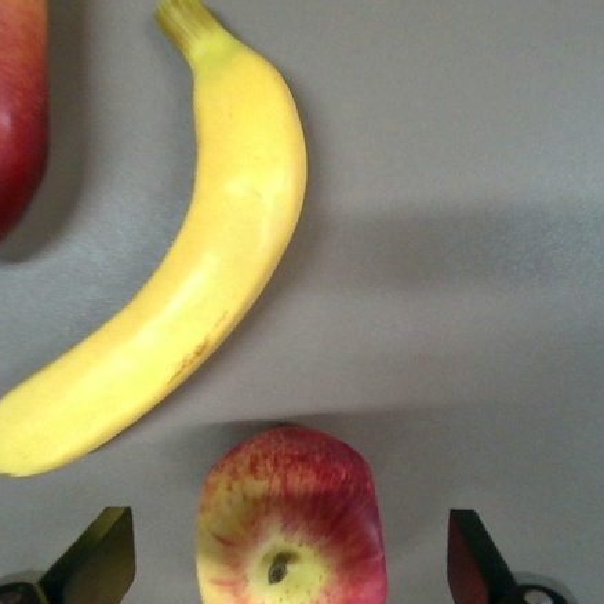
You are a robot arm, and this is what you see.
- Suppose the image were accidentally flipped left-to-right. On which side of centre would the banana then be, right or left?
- Right
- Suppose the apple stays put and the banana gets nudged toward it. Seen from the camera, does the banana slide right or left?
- Right
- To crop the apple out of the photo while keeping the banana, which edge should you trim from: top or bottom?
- Bottom
